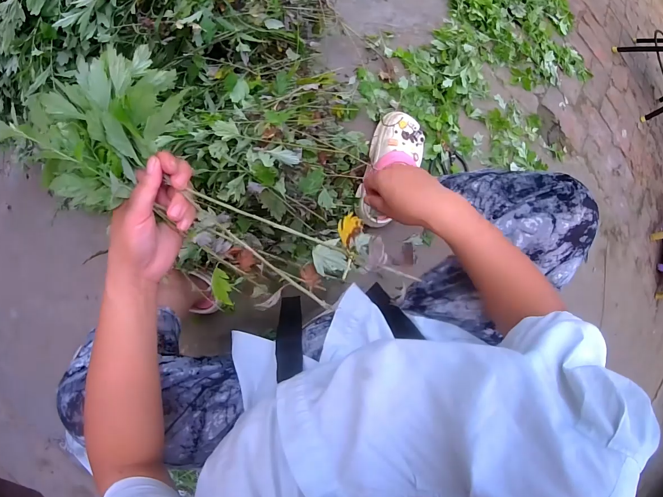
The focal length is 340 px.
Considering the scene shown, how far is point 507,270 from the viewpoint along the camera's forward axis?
1.096ft

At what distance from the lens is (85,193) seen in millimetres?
231

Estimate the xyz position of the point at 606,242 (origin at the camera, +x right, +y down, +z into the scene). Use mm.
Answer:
(954, 3, 901)

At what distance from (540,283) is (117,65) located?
18.64 inches

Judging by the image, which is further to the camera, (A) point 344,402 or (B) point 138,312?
(B) point 138,312

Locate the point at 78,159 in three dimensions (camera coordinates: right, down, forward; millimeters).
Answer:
(-194, -67, 206)

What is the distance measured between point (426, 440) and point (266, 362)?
0.259 m

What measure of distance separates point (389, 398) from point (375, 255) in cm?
12.2

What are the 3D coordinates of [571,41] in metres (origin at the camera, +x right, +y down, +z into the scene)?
(0.873, -0.688, 0.812)

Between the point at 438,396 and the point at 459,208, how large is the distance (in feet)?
0.720

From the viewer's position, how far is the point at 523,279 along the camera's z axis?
332 mm

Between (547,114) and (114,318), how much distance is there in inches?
44.09

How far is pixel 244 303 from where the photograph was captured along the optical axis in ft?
2.627

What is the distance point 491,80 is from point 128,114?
89.3cm

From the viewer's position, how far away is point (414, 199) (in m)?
0.373

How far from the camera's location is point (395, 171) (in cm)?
39.7

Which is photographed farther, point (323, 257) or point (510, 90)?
point (510, 90)

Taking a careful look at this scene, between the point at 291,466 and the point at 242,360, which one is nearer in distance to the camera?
the point at 291,466

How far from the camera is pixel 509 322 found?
1.170 feet

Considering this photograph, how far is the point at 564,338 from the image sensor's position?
0.204 m

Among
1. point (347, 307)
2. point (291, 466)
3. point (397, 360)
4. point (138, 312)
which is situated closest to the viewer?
point (291, 466)

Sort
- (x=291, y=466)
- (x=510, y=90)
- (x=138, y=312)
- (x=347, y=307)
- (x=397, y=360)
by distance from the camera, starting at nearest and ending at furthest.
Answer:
(x=291, y=466)
(x=397, y=360)
(x=138, y=312)
(x=347, y=307)
(x=510, y=90)

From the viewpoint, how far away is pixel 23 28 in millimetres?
281
